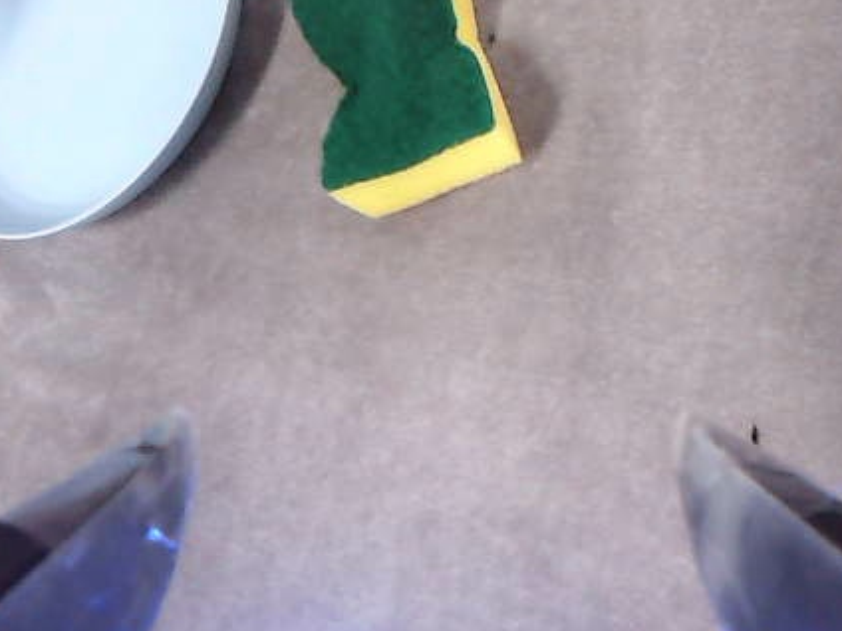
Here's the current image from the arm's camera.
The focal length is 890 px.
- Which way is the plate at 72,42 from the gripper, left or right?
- Left.
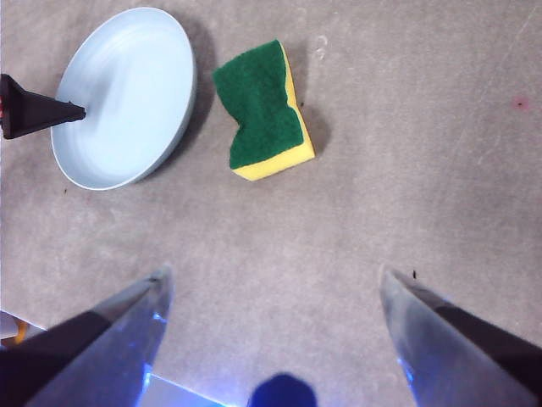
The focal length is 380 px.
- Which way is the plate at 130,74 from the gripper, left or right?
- Left.
